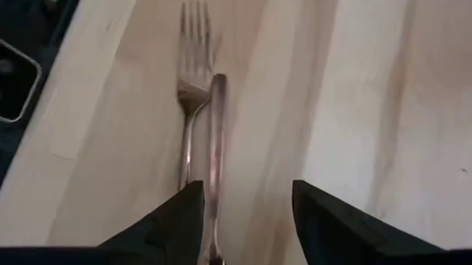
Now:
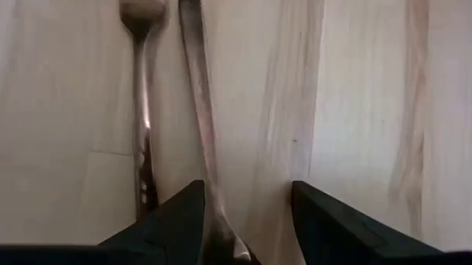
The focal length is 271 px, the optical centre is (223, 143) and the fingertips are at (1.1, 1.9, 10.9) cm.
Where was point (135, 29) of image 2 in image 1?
[186, 107]
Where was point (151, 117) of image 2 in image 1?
[190, 167]
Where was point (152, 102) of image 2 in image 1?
[192, 157]
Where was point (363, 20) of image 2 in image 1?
[349, 112]
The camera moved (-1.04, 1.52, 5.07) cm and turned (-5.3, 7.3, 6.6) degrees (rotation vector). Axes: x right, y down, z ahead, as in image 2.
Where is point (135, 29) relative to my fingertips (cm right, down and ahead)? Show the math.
Same point in image 1: (186, 107)
Lens distortion: small
Without the rotation = (186, 107) rotated by (5.3, -7.3, -6.6) degrees = (144, 87)
Disparity in y = 87 − 29 = 58 px
Pixels from centre = 87 − 143 = -56 px
Depth = (focal length × move down − pixels from centre × move ahead) ÷ disparity = (271 × 1.52 − (-56) × 5.07) ÷ 58 = (411.92 − (-283.92)) ÷ 58 = 695.84 ÷ 58 = 12.0 cm
Right of the camera = (x − centre x) × depth ÷ focal length = (135 − 223) × 12.0 ÷ 271 = -3.9 cm
Down from the camera = (y − centre y) × depth ÷ focal length = (29 − 143) × 12.0 ÷ 271 = -5.0 cm
Offset = (right, down, depth) − fingertips = (-3.9, -5.0, 12.0) − (1.1, 1.9, 10.9) = (-5.0, -6.9, 1.1) cm
Would closing now pinch that exact spot? no
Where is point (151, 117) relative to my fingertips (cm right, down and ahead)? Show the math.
Same point in image 1: (190, 167)
Lens distortion: small
Without the rotation = (190, 167) rotated by (5.3, -7.3, -6.6) degrees = (156, 148)
Disparity in y = 148 − 117 = 31 px
Pixels from centre = 148 − 143 = 5 px
Depth = (focal length × move down − pixels from centre × move ahead) ÷ disparity = (271 × 1.52 − 5 × 5.07) ÷ 31 = (411.92 − 25.35) ÷ 31 = 386.57 ÷ 31 = 12.5 cm
Right of the camera = (x − centre x) × depth ÷ focal length = (151 − 223) × 12.5 ÷ 271 = -3.3 cm
Down from the camera = (y − centre y) × depth ÷ focal length = (117 − 143) × 12.5 ÷ 271 = -1.2 cm
Offset = (right, down, depth) − fingertips = (-3.3, -1.2, 12.5) − (1.1, 1.9, 10.9) = (-4.4, -3.1, 1.6) cm
Would closing now pinch that exact spot? no
